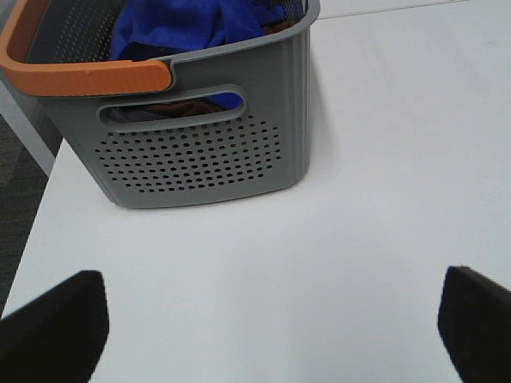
For the TCP to aim directly at the orange handle, the required in-plane correction is 10.8 cm left and 3.7 cm up.
For the fingers to line up with the grey basket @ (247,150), the hand should shift 2.1 cm left.
The remaining forward travel before the fingers are even with the orange handle is 22.1 cm.
Moving straight along its axis, the tool tip reaches the level of the grey basket after 29.1 cm.
